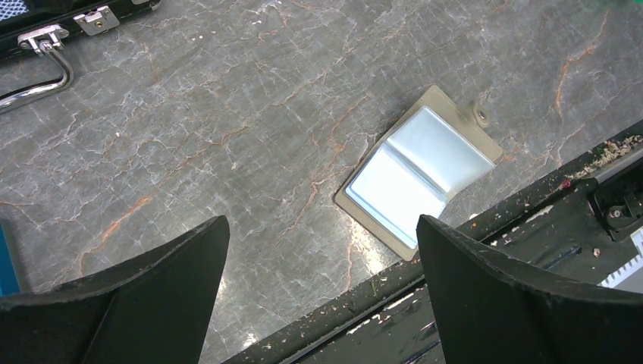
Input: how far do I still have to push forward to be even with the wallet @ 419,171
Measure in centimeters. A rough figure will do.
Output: around 15 centimeters
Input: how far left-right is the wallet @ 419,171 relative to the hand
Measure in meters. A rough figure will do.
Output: right by 0.10 meters
